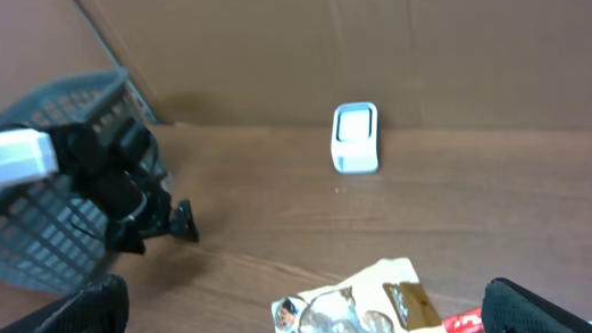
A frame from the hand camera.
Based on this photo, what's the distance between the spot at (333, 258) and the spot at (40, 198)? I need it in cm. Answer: 48.8 cm
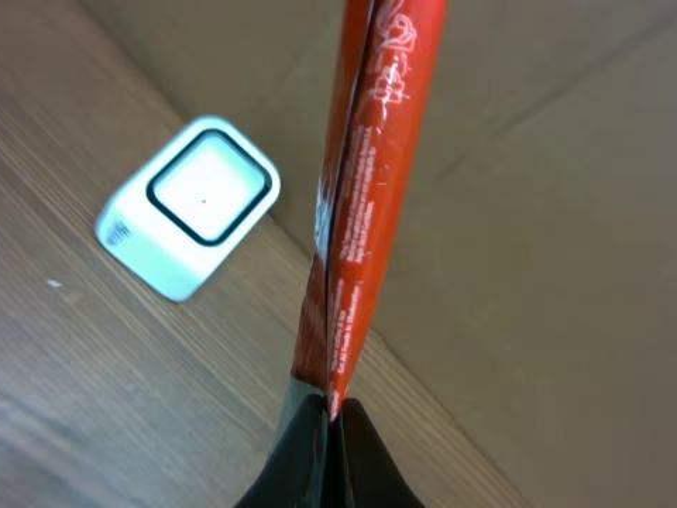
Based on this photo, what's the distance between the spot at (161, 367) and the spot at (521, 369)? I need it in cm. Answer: 32.1 cm
